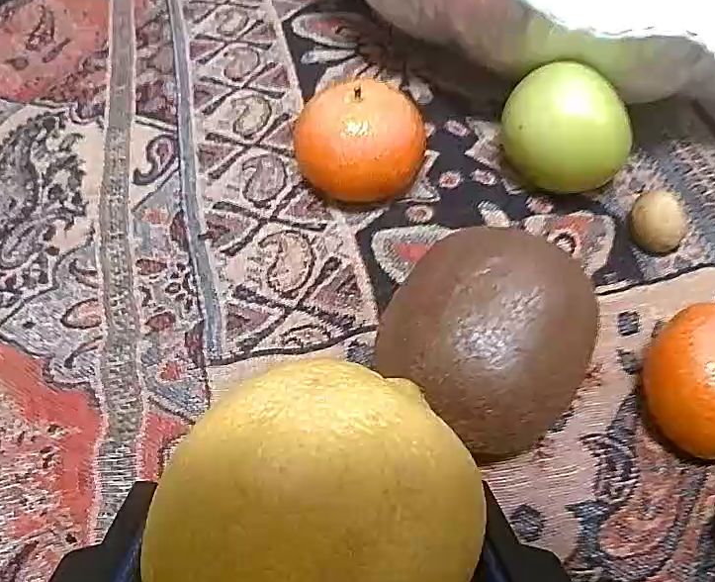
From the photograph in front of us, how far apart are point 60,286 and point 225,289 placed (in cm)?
6.5

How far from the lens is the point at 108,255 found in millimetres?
213

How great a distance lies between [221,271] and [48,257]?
0.073 meters

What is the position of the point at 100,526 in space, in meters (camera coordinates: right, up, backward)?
(-0.074, -0.068, -0.156)

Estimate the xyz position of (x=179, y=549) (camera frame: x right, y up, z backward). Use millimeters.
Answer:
(-25, -37, -78)

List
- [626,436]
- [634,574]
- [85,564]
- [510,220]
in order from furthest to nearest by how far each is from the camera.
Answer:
[510,220] → [626,436] → [634,574] → [85,564]

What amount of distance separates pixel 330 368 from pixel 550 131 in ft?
0.471

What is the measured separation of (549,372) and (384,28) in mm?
213

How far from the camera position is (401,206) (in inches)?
8.73

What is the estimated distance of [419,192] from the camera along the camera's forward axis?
226 millimetres

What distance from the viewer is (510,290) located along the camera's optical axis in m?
0.147

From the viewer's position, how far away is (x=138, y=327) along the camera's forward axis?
19.5 centimetres

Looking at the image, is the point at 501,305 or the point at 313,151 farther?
the point at 313,151

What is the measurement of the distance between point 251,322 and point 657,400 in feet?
0.421

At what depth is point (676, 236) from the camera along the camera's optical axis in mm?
197

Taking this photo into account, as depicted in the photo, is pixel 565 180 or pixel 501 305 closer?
pixel 501 305

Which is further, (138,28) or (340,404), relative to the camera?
(138,28)

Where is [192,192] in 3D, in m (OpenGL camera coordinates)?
(-0.064, 0.039, -0.229)

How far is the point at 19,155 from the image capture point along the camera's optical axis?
250 mm

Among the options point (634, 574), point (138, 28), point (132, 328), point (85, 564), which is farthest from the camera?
point (138, 28)

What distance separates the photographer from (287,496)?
77mm

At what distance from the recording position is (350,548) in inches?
2.98

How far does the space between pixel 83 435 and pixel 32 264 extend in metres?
0.080
